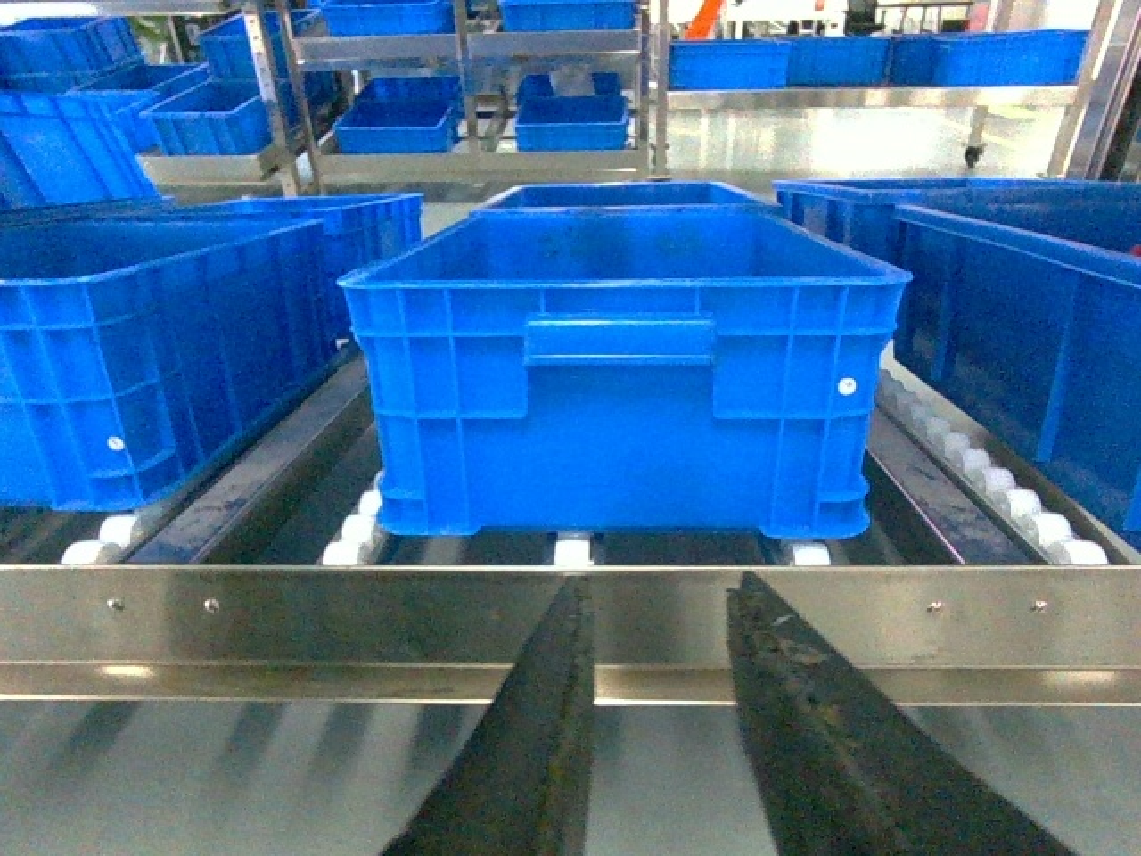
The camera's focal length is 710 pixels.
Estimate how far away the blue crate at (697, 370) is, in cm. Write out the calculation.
Real size ≈ 29.3 cm
Endpoints: (369, 368), (875, 372)
Size in pixels = √((875 − 369)² + (372 − 368)²) = 506 px
Distance = focal length × real size ÷ size in pixels = 710 × 29.3 ÷ 506 = 41.1 cm
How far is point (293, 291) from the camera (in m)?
0.735
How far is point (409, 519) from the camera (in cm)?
45.4
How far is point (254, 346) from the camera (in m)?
0.655
